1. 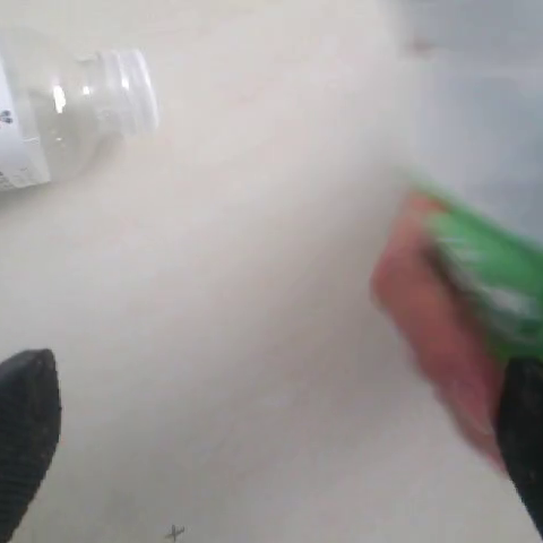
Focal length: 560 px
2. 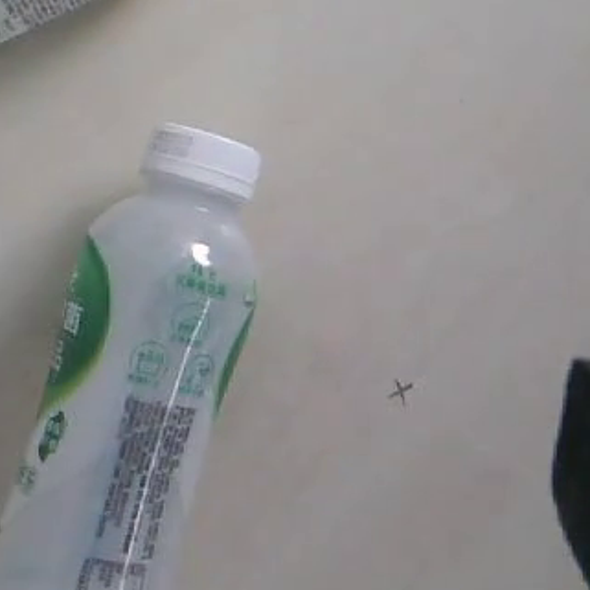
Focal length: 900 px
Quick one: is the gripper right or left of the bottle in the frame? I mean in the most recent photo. Right
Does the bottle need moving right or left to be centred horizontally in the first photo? Right
